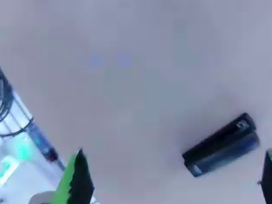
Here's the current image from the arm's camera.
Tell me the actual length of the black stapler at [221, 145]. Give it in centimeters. 11.2 cm.
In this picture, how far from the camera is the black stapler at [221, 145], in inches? 16.9 in.
